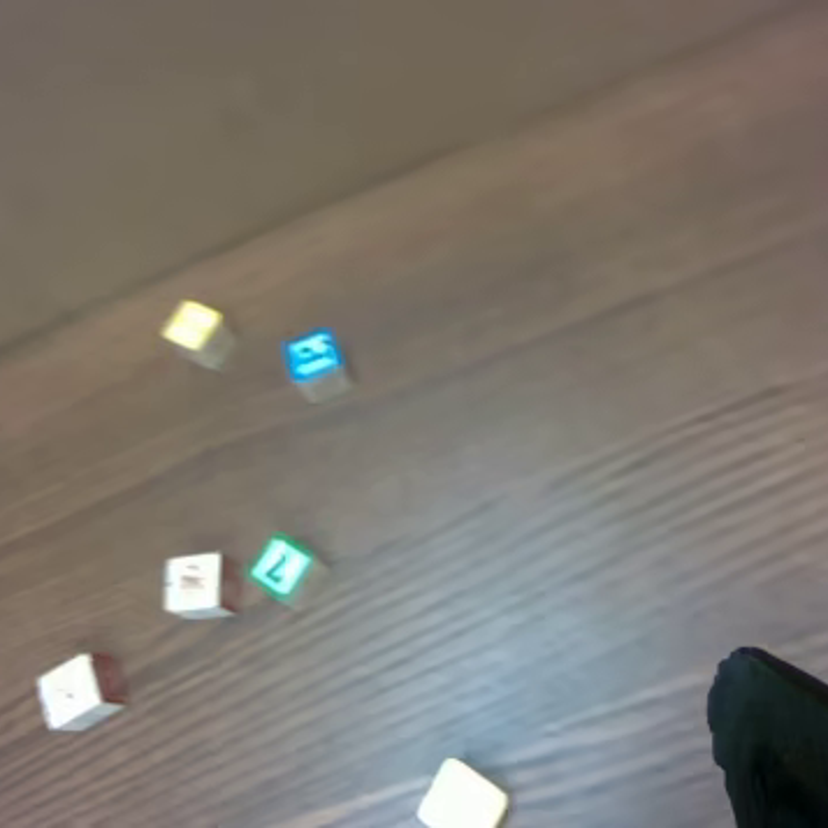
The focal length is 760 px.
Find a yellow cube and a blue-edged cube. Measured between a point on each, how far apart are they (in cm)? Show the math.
Yellow cube: at (198, 330), depth ≈ 48.8 cm
Blue-edged cube: at (316, 356), depth ≈ 45.7 cm
Gap in the image plane ≈ 8.0 cm
Depth gap = 48.8 − 45.7 = 3.1 cm
Total distance = √(gap in the image plane² + depth gap²) = √(8.0² + 3.1²) = 8.6 cm
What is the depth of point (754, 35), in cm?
51.6
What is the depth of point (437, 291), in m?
0.492
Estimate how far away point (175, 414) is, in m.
0.503
